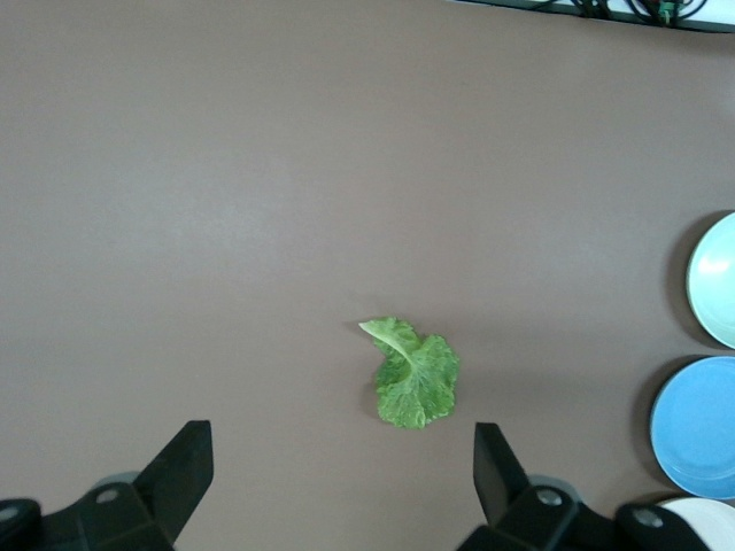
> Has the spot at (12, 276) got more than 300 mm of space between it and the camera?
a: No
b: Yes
b
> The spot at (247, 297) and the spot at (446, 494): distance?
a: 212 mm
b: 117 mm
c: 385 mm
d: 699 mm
c
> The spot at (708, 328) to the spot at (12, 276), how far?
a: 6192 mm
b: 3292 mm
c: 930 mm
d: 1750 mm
c
